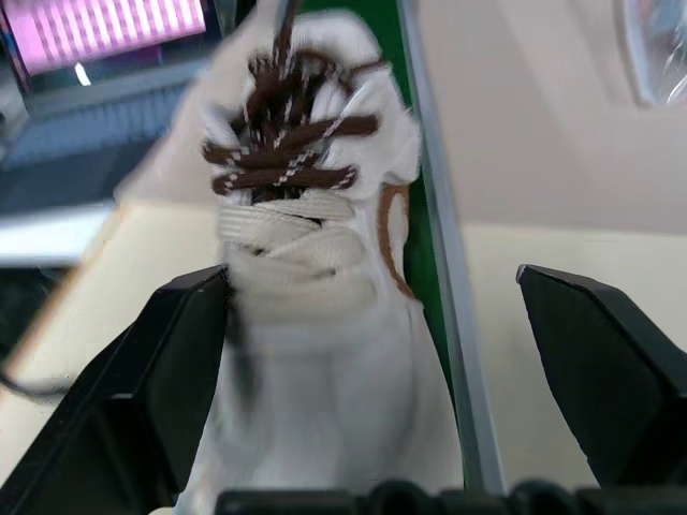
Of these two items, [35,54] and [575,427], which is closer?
[575,427]

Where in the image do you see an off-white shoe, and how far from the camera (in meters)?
(310, 246), 0.099 meters

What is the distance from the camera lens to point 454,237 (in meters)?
0.222

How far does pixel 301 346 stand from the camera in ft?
0.305

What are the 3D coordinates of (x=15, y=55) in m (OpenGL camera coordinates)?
(-0.434, 0.270, -0.547)

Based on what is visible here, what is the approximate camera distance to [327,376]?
0.297 feet

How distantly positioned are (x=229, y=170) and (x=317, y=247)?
0.032m

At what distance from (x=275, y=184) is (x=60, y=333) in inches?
7.75

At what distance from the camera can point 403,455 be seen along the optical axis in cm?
9.0

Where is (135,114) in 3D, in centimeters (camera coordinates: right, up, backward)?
(-24.6, 17.2, -49.3)

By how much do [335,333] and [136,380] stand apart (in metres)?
0.043

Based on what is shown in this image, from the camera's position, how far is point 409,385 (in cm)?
9.4

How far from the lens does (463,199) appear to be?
0.238 meters

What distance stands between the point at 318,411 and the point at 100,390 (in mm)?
44

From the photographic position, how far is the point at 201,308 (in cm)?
8.2

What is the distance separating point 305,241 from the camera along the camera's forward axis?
0.099 metres

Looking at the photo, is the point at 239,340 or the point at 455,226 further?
the point at 455,226

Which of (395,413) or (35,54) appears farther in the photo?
(35,54)
